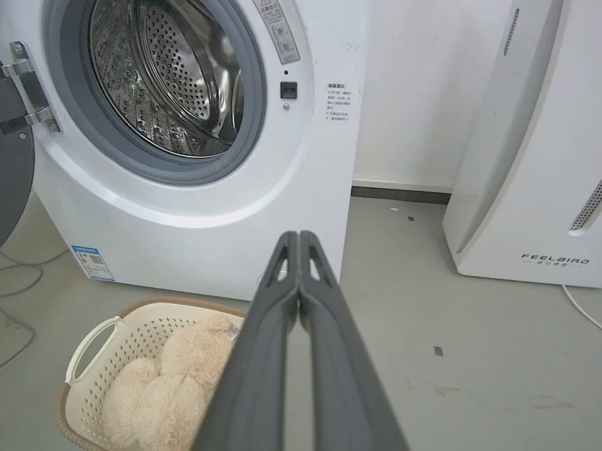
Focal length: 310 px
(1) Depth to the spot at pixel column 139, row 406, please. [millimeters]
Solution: 435 millimeters.
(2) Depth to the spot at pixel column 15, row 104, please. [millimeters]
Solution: 442 millimeters.
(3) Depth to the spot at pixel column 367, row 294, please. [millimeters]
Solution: 760 millimeters.
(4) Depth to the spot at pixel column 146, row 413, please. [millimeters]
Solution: 424 millimeters.
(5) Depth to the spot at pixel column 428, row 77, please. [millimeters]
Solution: 813 millimeters.
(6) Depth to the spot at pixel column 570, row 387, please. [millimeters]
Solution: 582 millimeters.
